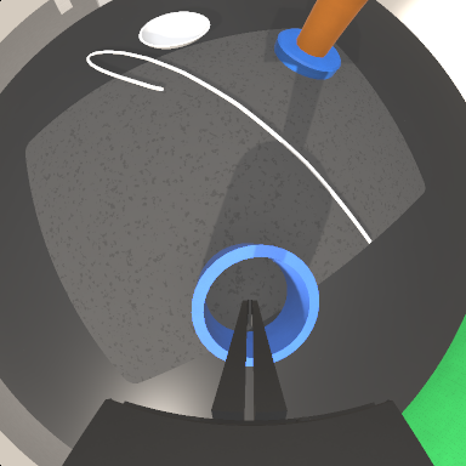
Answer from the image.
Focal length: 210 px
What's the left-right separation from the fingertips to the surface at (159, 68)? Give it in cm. About 10.2 cm to the left.
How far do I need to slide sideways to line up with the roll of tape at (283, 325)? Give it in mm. For the roll of tape at (283, 325): 29 mm to the right.
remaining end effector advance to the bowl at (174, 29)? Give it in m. Looks like 0.059 m.
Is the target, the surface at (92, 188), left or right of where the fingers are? Hmm, left.
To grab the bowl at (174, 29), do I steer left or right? I'm going with left.
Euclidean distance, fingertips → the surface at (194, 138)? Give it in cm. Estimated at 15.4 cm.
